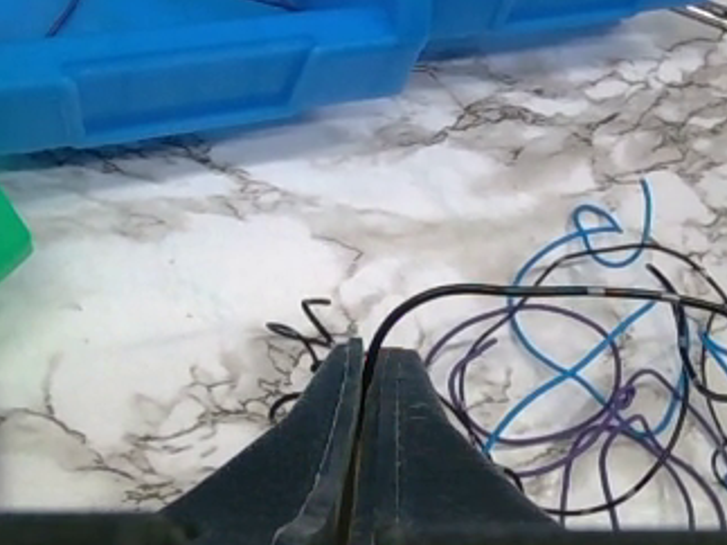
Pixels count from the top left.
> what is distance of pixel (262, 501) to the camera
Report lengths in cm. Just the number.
8.3
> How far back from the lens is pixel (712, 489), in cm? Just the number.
29.7
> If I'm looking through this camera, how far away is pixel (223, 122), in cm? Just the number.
28.3
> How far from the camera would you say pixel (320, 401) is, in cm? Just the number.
11.5
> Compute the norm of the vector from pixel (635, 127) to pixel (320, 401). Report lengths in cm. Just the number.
29.2
